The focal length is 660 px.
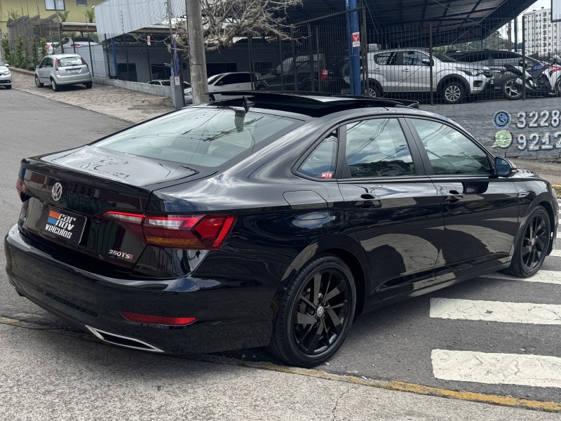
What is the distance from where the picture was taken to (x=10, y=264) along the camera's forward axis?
13.8 feet

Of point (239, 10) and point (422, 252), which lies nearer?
point (422, 252)

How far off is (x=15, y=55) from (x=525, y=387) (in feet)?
134

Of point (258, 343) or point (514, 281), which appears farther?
point (514, 281)

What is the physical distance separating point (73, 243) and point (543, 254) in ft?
15.9

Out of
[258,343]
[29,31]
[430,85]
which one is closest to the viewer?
[258,343]

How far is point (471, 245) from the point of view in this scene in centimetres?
535

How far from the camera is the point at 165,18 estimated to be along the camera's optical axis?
27125 mm

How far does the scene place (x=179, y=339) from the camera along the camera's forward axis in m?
3.52

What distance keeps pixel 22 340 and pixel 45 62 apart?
27.2 meters

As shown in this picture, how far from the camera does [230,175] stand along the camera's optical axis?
12.3 ft

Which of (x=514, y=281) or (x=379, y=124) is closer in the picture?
(x=379, y=124)

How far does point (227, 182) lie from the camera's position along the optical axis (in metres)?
3.70

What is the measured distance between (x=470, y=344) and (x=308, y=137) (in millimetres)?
1932

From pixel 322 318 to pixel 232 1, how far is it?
62.6ft

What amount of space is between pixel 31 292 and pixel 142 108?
19.6m

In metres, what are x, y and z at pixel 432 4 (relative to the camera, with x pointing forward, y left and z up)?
(28.67, -6.61, 8.95)

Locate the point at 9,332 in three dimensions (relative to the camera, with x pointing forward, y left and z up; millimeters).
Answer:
(4332, 1782, -804)

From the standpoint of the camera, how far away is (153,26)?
31734mm

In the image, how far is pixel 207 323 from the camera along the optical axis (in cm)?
355

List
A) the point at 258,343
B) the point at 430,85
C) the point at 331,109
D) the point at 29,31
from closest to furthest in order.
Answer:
the point at 258,343, the point at 331,109, the point at 430,85, the point at 29,31

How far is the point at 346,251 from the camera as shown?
13.8 ft

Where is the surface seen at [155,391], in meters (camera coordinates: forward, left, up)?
(3.64, 0.69, -1.00)
